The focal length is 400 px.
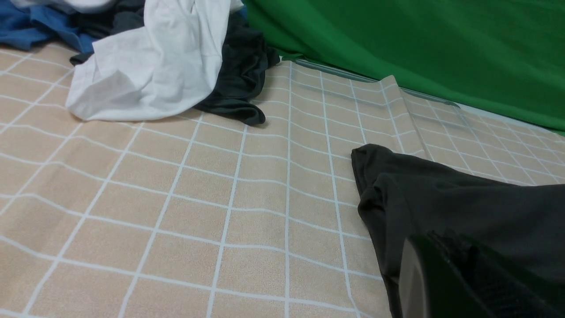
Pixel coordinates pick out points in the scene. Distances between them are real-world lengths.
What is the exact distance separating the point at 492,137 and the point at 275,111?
34.4 centimetres

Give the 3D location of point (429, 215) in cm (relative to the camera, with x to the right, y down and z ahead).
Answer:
(12.4, 4.4, 34.2)

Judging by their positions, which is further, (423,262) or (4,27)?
(4,27)

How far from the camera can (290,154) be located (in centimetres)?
40.7

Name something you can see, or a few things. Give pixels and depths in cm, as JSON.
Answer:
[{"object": "shirt", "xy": [464, 207], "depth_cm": 35.4}]

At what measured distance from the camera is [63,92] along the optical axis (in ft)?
1.261

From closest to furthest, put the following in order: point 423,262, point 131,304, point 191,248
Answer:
point 423,262
point 131,304
point 191,248

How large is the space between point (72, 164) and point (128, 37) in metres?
0.166

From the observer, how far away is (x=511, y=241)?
1.137 feet

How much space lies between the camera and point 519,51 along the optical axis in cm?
63.3

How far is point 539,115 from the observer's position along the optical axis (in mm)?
689

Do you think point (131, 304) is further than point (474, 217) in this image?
No

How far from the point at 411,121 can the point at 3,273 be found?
0.457 m

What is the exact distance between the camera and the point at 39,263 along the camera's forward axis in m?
0.237

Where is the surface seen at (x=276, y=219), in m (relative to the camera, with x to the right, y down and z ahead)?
(-0.007, 0.045, 0.323)

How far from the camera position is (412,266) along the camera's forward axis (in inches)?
4.22

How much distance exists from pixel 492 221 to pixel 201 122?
29.0 cm

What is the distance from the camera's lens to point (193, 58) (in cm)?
42.7
